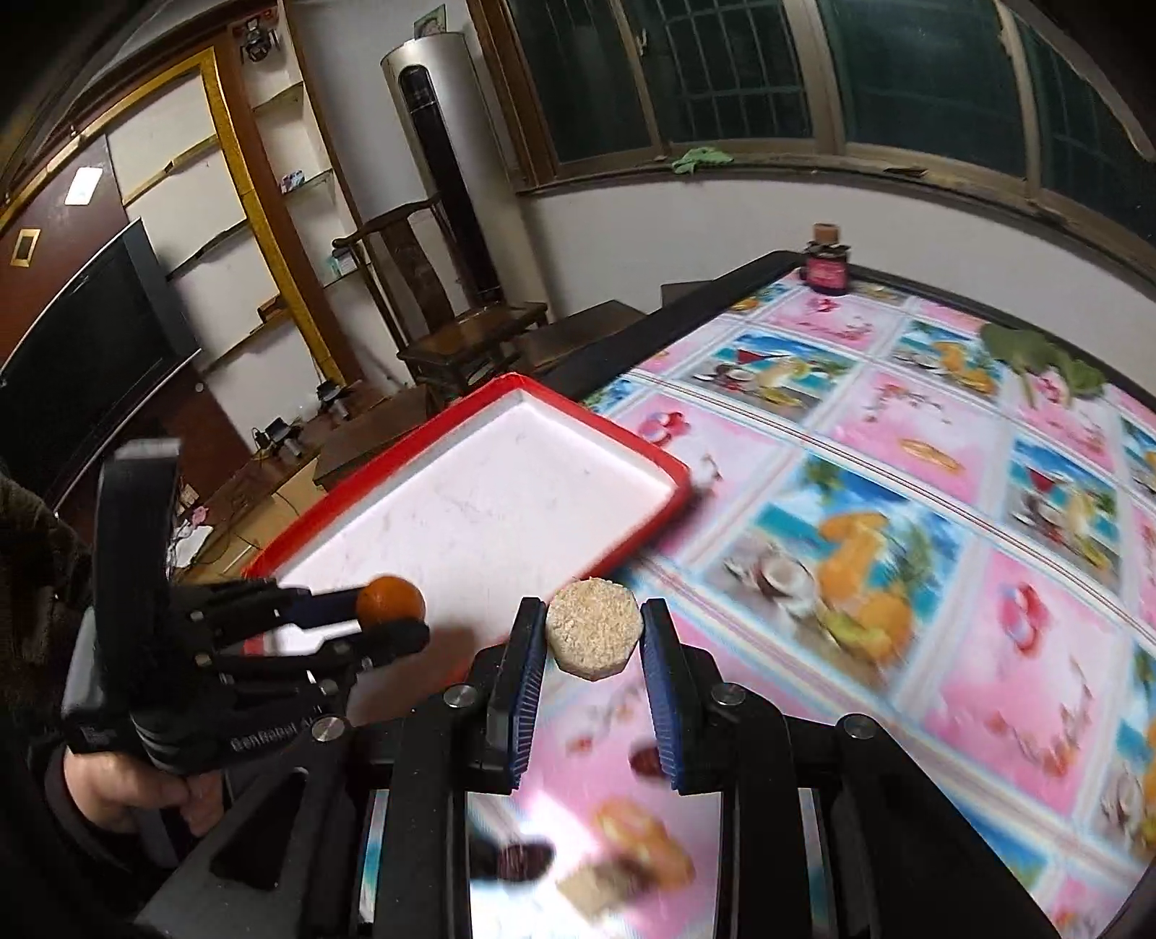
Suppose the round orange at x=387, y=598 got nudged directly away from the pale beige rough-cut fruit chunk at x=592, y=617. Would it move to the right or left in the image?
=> Left
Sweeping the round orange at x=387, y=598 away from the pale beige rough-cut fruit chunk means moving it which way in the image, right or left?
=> Left
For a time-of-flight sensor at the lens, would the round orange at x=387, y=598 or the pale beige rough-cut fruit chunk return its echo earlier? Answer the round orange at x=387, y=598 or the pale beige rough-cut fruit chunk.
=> The pale beige rough-cut fruit chunk
